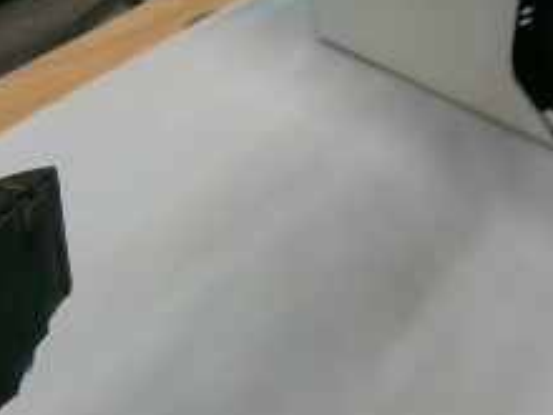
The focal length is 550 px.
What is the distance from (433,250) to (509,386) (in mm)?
72

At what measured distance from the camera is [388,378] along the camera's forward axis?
23.6 centimetres

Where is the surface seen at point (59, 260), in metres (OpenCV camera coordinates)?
(-0.034, 0.008, 0.087)

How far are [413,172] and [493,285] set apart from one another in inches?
3.15

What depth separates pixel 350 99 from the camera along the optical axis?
35.6cm

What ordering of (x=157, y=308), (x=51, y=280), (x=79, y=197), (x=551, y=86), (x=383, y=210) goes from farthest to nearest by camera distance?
1. (x=79, y=197)
2. (x=383, y=210)
3. (x=157, y=308)
4. (x=551, y=86)
5. (x=51, y=280)

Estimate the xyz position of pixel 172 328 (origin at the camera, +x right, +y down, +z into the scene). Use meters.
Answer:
(-0.049, 0.056, 0.261)

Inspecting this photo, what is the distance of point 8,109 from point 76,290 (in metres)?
0.21

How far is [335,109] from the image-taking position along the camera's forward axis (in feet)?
1.15

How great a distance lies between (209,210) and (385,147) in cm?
11.1

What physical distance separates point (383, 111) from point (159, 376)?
0.677 feet

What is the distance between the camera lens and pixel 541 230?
0.28 m

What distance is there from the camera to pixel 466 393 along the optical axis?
230 mm

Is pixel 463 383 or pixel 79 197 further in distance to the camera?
pixel 79 197

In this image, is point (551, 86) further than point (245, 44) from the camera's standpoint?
No

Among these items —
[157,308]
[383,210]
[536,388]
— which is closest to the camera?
[536,388]

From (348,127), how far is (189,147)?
0.10 metres

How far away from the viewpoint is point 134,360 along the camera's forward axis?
0.827 ft

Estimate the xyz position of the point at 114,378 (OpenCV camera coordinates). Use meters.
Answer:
(-0.072, 0.075, 0.247)

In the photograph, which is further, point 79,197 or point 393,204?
point 79,197

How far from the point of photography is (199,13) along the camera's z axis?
48.4 centimetres

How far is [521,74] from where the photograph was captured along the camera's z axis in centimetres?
20.1

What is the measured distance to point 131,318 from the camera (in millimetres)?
266
